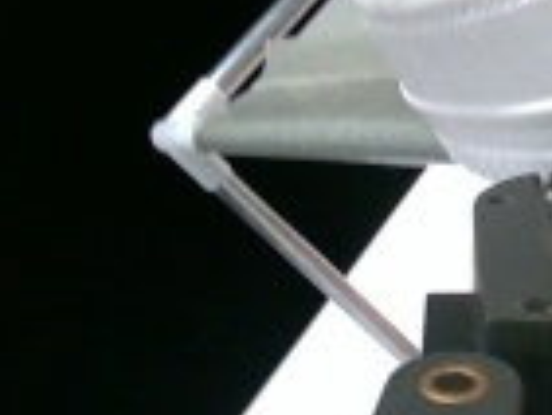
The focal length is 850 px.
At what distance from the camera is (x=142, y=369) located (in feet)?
3.940

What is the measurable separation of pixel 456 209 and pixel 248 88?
0.247m

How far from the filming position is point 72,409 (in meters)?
1.172

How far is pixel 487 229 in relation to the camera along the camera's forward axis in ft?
0.305

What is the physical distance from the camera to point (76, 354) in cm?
116.0

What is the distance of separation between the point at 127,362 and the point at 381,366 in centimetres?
77.9

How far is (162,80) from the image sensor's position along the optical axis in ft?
3.752

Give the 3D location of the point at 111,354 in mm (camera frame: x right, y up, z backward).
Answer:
(-202, -190, -1179)

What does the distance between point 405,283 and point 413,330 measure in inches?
1.74

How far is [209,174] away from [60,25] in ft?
2.727

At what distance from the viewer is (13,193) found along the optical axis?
1.099 m

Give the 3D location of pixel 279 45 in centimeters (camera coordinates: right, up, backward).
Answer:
(0.3, 5.6, -29.7)

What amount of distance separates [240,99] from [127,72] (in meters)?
0.868

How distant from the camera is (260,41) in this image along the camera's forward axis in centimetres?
30.8

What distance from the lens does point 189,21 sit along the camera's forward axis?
3.760 feet

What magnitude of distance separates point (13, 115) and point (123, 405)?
1.309 ft

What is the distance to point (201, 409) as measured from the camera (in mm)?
1245

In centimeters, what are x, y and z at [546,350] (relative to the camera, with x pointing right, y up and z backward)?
(2.5, -1.3, -7.6)
